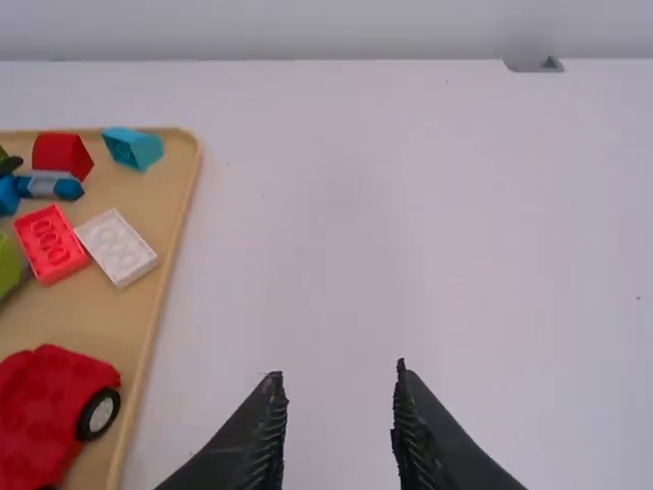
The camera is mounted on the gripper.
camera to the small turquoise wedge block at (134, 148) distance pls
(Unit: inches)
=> About 13.0 in.
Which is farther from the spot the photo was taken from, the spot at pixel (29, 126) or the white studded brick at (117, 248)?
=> The farther one is the spot at pixel (29, 126).
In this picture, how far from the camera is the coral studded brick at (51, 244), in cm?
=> Somewhere near 27.8 cm.
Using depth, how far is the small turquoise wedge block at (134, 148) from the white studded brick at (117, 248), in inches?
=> About 3.9 in.
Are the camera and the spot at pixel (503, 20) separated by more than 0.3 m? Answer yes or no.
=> Yes.
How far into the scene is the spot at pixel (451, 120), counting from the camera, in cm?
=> Its depth is about 39.8 cm.
